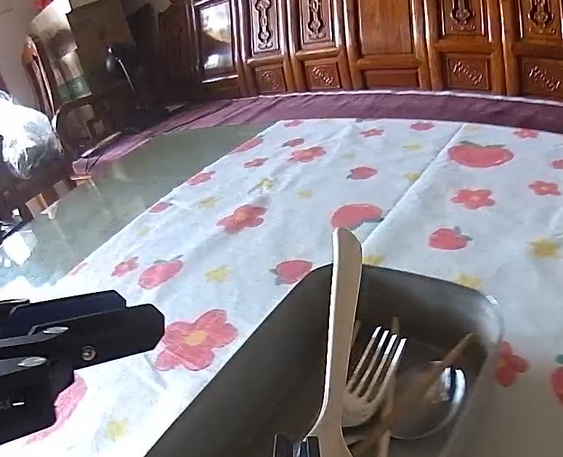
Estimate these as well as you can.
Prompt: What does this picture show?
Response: A robot gripper is working at a table where a grey tray of utensils sits on a cloth printed with fruit and flowers.

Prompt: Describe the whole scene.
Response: A grey tray holding a fork, a spoon and other utensils sits on a white cloth with red fruit and flower prints, laid over a table. Black gripper parts show at the left and bottom edges of the view. Behind the table is carved brown wooden furniture, with a clear plastic bag off to the left.

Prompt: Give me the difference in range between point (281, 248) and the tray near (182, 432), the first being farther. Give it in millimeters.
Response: Just about 215 millimetres.

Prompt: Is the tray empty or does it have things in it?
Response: It has utensils in it.

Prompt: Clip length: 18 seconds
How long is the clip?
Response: The clip is 18 seconds long.

